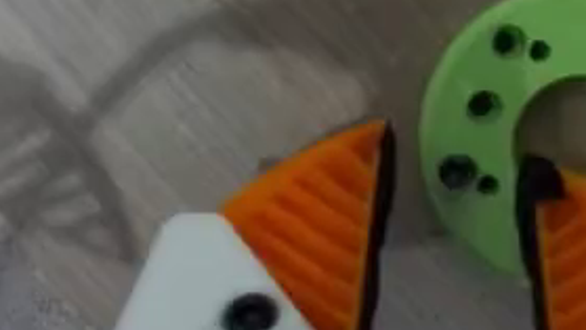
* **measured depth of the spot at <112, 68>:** 23.3 centimeters
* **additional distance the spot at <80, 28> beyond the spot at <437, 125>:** 3.3 centimeters
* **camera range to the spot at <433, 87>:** 20.0 centimeters
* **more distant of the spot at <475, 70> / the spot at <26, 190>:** The spot at <26, 190>
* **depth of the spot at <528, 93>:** 19.6 centimeters
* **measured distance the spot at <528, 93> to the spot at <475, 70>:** 1.5 centimeters
